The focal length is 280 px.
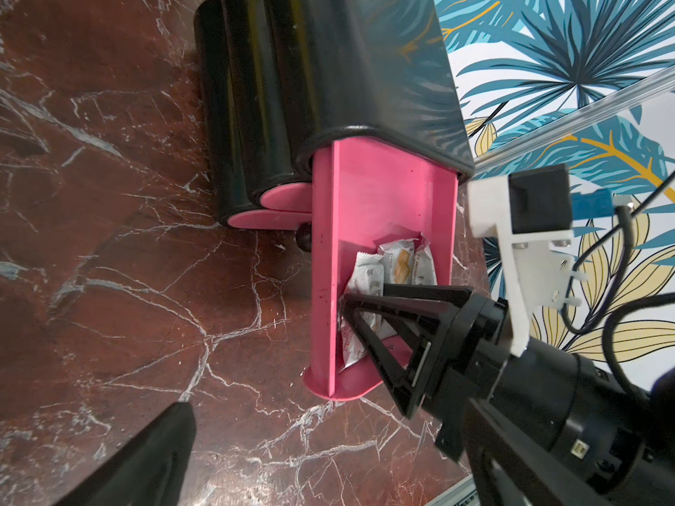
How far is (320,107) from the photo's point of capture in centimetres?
16.2

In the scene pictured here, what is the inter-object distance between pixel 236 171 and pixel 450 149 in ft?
0.571

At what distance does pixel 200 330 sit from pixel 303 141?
0.176 m

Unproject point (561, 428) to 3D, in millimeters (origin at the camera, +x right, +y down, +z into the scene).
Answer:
(109, 80, 142)

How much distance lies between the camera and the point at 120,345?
0.201 meters

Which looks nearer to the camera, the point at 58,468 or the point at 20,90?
the point at 58,468

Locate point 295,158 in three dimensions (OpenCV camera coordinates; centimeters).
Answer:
(-2.7, -5.5, 17.4)

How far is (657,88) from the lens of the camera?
0.630m

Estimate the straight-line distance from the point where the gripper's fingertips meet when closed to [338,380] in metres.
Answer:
0.106

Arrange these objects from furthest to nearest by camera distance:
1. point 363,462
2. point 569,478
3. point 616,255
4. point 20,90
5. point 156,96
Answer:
point 616,255
point 363,462
point 156,96
point 20,90
point 569,478

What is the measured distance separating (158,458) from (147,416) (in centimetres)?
16.9

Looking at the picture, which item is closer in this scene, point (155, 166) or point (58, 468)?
point (58, 468)

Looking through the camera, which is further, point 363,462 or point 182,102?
point 363,462

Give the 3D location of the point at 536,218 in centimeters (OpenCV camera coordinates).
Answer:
(10.0, -1.6, 14.6)

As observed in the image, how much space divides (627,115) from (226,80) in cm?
88.0

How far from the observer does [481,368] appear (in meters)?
0.143

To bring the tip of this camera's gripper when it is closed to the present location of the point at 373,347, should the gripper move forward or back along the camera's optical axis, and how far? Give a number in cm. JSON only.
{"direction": "forward", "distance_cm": 9.7}

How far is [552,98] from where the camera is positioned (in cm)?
67.8

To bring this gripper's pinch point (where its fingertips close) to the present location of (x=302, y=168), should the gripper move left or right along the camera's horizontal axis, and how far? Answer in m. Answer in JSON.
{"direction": "left", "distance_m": 0.020}

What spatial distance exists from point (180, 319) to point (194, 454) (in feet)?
0.324

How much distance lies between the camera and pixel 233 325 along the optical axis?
0.859ft

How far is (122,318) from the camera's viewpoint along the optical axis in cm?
20.5

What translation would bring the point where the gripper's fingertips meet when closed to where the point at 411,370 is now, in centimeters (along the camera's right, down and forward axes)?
(4.8, 1.6, 7.8)

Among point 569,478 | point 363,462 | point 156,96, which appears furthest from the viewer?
point 363,462

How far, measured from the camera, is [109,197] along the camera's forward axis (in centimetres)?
21.4

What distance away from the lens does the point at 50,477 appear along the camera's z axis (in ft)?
0.540

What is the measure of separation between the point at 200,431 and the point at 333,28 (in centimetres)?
28.9
